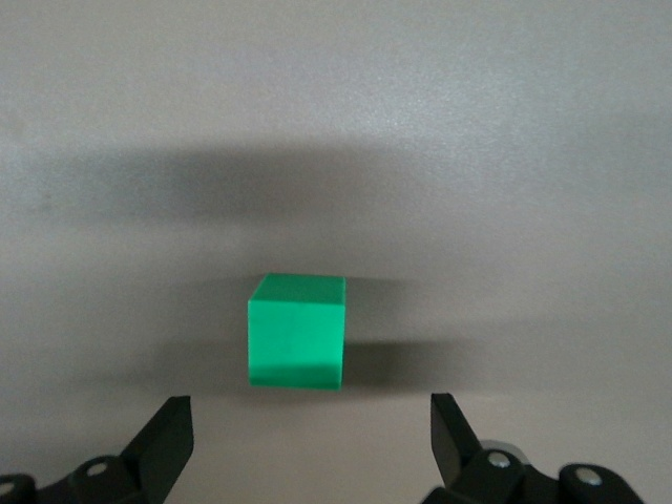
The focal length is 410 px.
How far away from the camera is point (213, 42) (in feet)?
0.516

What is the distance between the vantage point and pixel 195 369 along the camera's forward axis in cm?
19.3

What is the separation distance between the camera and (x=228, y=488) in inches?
8.27

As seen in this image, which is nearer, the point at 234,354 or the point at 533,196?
the point at 533,196

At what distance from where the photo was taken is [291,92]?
0.162 metres

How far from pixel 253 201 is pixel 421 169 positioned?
7.2 centimetres

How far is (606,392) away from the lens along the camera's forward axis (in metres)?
0.193

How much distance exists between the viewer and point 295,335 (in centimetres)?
15.1

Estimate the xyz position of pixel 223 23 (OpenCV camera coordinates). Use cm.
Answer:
(-4.5, -8.9, 15.6)

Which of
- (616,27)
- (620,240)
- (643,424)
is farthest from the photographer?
(643,424)

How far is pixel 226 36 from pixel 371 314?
0.425 ft

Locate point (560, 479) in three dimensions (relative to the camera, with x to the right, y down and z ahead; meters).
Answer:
(0.054, 0.055, 0.097)

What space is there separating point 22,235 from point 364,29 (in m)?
0.171

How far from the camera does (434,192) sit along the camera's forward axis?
0.559ft

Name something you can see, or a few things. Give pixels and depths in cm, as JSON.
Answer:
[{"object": "green cube", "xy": [298, 331], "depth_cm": 15.0}]

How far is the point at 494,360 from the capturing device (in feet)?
0.622

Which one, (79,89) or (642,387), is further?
(642,387)

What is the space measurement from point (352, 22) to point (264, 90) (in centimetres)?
4.3
